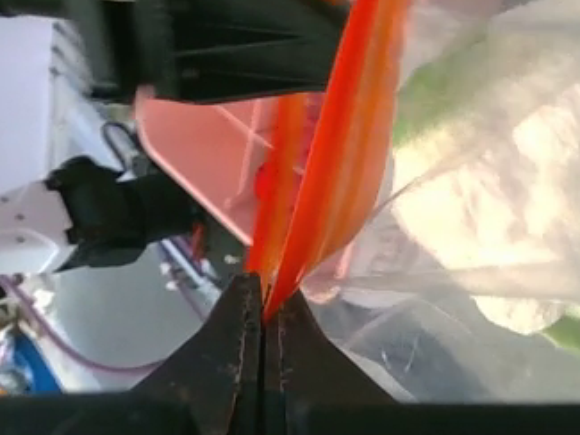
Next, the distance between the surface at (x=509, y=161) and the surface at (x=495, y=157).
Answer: 0.7 cm
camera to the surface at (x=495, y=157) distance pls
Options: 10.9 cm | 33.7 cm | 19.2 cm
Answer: 33.7 cm
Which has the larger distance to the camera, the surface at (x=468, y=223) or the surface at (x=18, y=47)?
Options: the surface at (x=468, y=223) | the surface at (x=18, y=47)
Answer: the surface at (x=18, y=47)
